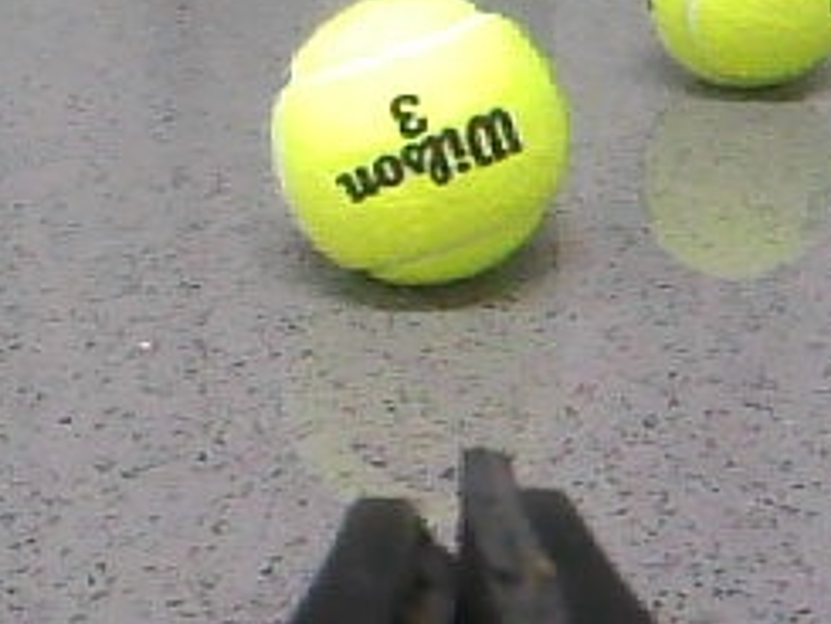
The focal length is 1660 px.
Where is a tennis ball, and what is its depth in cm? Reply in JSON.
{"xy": [422, 113], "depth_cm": 37.5}
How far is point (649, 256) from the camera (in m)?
0.425
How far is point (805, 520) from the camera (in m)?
0.309
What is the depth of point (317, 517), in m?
0.311
